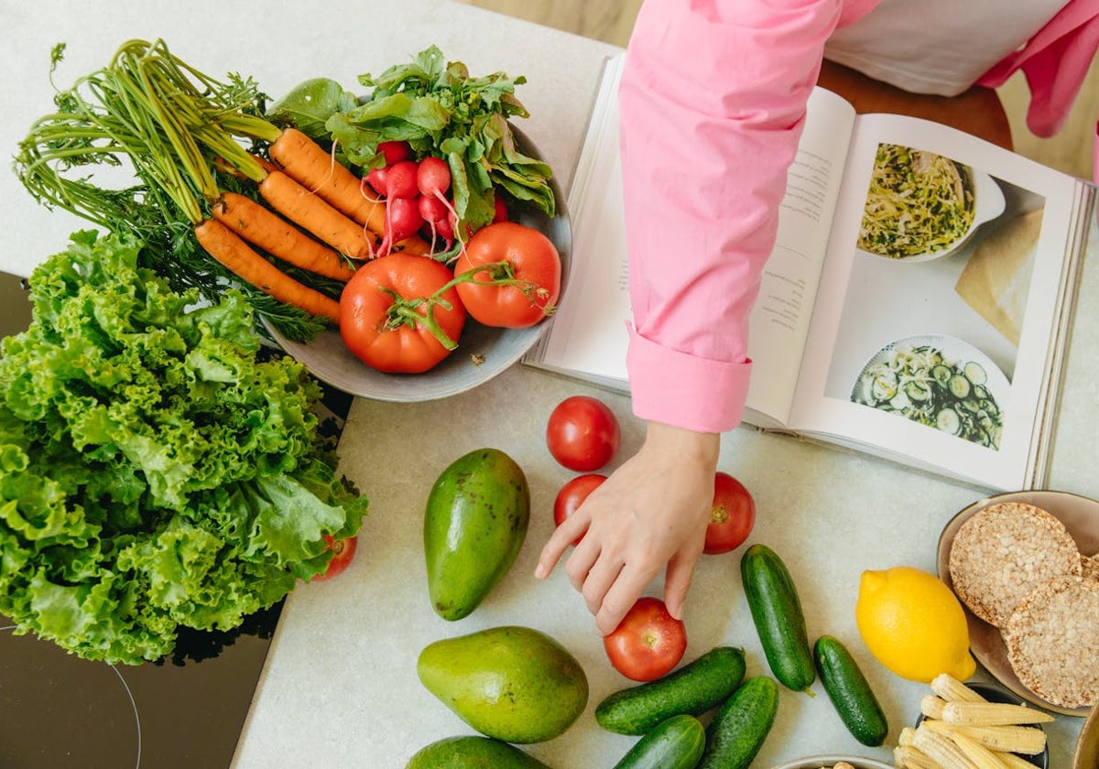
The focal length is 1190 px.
I'm curious how wide the cookbook page seen at (940,300) is. Give it in m. ~0.188 m
I want to know how far the cookbook page seen at (940,300) is from the green mango seen at (473,529). Give it in m. ~0.405 m
I'd like to know the width of the green mango seen at (473,529). Give it in m. ~0.071 m
Can you estimate how wide the carrot seen at (333,183) actually is? Give it in m. ~0.028 m
What depth would a depth sensor at the camera report for the green mango seen at (473,529)? Give it in m. ~0.828 m
How big is the leafy greens seen at (429,127) along its longest side? Give it in m. ~0.188 m
